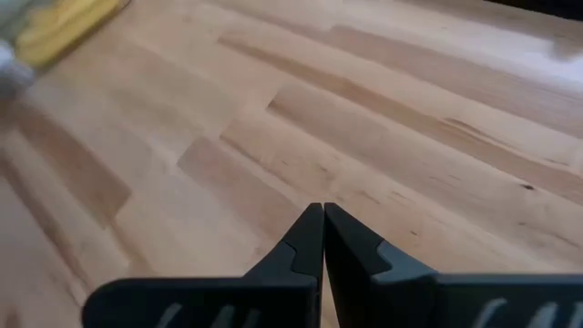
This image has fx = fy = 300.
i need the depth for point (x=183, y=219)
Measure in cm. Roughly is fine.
Roughly 26 centimeters.
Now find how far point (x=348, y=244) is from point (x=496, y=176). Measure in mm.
Roughly 188 millimeters.
